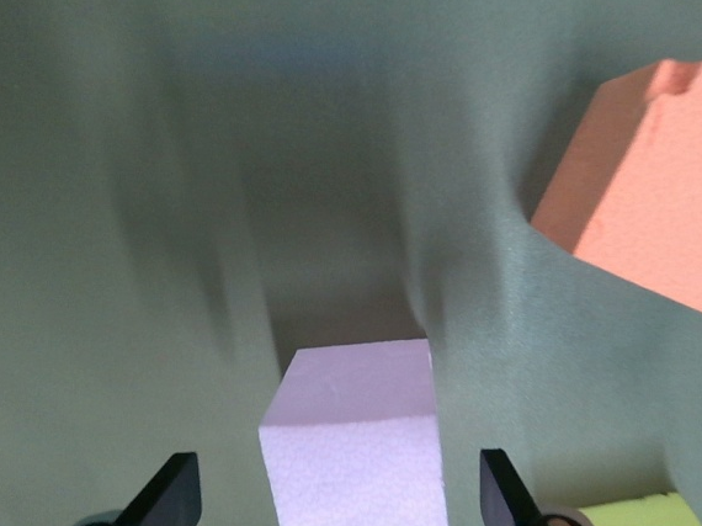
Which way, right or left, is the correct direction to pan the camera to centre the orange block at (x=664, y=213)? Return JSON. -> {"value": "right"}
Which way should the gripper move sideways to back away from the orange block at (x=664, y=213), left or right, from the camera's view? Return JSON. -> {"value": "left"}
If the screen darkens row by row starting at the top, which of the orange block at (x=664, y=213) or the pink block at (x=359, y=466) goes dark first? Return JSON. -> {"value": "the orange block"}
